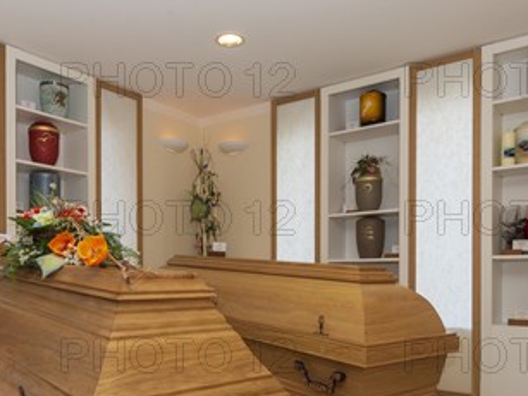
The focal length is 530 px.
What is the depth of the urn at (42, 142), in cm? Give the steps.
Edges: (44, 120), (44, 165)
Actual size ≈ 32.9 cm
Apparent size = 165 − 120 = 45 px
Depth = focal length × actual size / apparent size = 530 × 32.9 / 45 = 387.5 cm
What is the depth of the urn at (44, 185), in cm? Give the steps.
Edges: (41, 169), (41, 206)
Actual size ≈ 28.0 cm
Apparent size = 206 − 169 = 37 px
Depth = focal length × actual size / apparent size = 530 × 28.0 / 37 = 401.1 cm
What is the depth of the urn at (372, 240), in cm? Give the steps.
Edges: (370, 215), (370, 259)
Actual size ≈ 35.6 cm
Apparent size = 259 − 215 = 44 px
Depth = focal length × actual size / apparent size = 530 × 35.6 / 44 = 428.8 cm
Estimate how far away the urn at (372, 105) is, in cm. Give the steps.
Edges: (372, 89), (372, 124)
Actual size ≈ 28.8 cm
Apparent size = 124 − 89 = 35 px
Depth = focal length × actual size / apparent size = 530 × 28.8 / 35 = 436.1 cm
